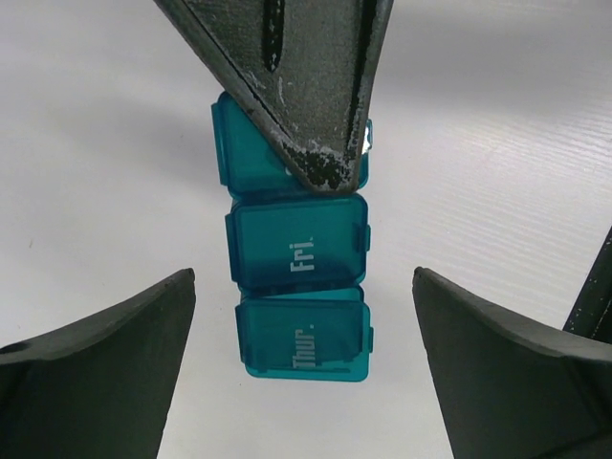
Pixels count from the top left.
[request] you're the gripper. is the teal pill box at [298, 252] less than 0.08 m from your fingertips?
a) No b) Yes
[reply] b
